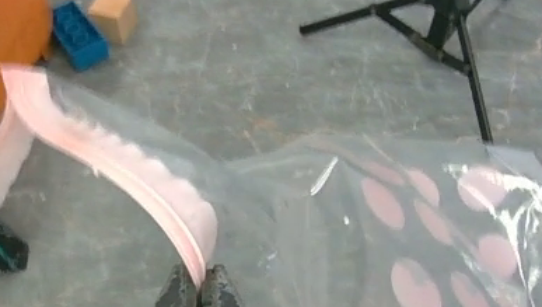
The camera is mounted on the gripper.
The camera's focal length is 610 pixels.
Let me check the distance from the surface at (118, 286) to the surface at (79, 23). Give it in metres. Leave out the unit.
0.249
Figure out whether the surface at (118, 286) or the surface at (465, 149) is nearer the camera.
surface at (118, 286)
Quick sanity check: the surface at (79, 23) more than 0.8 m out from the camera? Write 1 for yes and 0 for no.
0
